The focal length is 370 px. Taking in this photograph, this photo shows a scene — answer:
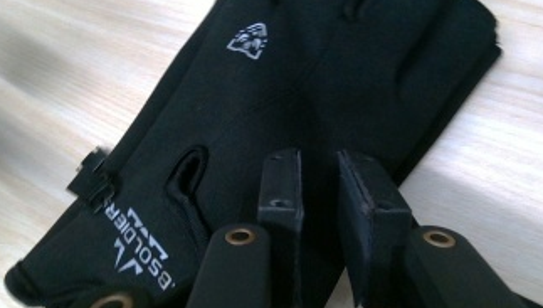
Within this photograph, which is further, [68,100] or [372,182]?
[68,100]

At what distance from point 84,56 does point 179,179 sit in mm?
123

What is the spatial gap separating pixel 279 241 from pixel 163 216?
0.05 metres

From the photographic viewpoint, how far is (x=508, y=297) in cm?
5.1

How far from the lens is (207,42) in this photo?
12.3cm

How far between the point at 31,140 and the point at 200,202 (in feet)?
0.42

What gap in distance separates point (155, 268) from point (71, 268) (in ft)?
0.10

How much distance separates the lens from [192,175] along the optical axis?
10.6cm

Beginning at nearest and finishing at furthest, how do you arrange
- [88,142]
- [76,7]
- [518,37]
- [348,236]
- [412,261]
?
[412,261] → [348,236] → [518,37] → [88,142] → [76,7]

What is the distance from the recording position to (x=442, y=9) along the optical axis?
4.48 inches

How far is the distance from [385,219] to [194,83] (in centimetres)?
7.9

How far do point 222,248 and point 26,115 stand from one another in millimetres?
173

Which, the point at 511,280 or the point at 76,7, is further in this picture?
the point at 76,7

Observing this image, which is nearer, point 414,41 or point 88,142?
point 414,41

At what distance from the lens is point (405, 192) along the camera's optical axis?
0.402 feet

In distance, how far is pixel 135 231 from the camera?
106 mm

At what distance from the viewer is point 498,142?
12.2cm

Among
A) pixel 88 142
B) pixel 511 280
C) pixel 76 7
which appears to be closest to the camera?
pixel 511 280

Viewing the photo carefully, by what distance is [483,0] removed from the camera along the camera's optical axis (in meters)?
0.14

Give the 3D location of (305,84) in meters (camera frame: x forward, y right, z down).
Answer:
(0.110, 0.010, -0.021)

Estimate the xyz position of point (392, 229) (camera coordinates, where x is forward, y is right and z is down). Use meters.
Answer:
(0.068, 0.023, 0.014)

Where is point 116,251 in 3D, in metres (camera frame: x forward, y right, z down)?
(0.109, -0.045, 0.029)

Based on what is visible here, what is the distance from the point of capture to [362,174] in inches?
3.26
